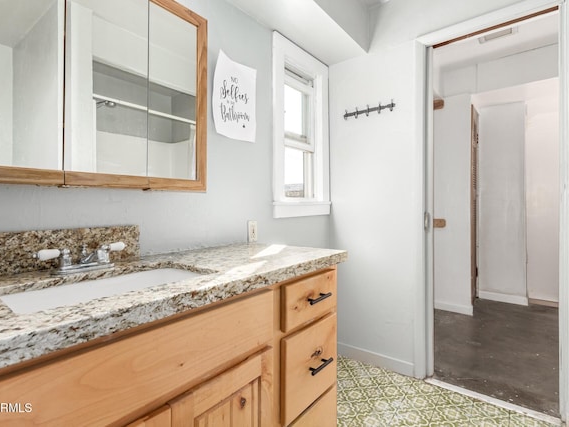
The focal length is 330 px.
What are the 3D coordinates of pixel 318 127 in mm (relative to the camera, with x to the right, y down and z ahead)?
(245, -621, 2393)

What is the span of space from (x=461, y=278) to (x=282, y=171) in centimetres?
232

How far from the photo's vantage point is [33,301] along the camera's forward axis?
87 centimetres

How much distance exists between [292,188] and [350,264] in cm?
68

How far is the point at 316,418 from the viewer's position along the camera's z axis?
126 centimetres

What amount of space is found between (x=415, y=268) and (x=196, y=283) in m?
1.61

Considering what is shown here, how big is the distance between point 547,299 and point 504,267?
512 mm

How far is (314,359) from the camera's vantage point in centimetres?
125

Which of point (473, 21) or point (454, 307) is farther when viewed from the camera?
point (454, 307)

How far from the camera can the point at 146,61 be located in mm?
1268

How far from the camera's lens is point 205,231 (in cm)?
156

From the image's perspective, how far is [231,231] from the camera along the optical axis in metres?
1.69

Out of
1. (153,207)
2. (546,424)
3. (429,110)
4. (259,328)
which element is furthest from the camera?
(429,110)

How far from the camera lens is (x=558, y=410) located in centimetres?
173

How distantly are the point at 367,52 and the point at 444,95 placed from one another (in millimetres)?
1619

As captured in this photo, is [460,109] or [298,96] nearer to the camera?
[298,96]

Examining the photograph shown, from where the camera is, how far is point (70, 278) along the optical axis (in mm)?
948

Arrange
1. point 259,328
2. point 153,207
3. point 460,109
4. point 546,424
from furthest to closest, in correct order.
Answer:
point 460,109 → point 546,424 → point 153,207 → point 259,328

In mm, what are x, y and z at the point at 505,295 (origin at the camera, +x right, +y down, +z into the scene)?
(2379, 883, 3588)

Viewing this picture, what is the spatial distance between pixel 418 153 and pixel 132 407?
1939mm

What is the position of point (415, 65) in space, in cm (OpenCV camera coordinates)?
(80, -91, 204)

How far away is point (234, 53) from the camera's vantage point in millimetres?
1711
